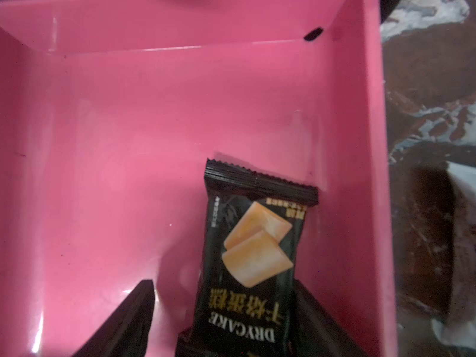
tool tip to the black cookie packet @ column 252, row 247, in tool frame Right: 14 mm, up: 25 mm, forward: 1 mm
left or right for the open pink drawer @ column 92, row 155 Left
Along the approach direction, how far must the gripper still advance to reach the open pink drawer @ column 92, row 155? Roughly 42 mm
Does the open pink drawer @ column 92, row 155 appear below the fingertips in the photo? No
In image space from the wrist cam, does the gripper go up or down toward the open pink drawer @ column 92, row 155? Up
